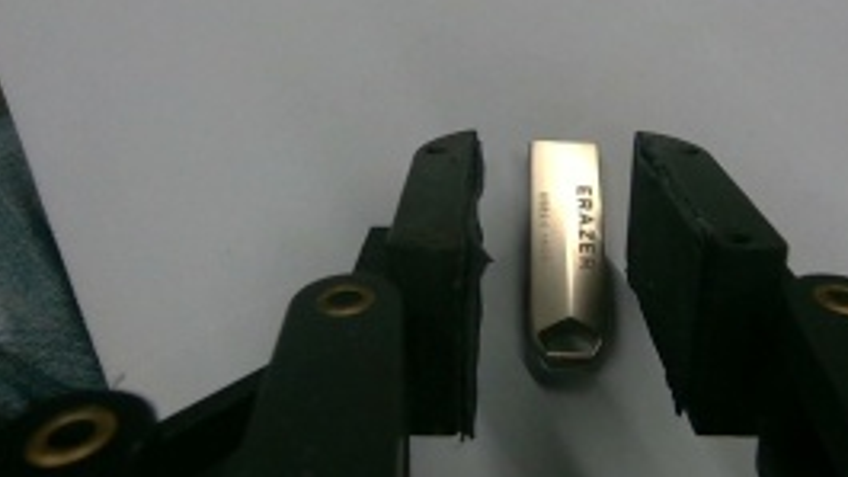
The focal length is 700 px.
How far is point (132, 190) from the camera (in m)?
0.121
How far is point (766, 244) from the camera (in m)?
0.068
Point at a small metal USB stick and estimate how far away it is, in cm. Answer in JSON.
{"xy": [574, 254], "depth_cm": 11.0}
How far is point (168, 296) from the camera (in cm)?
11.1
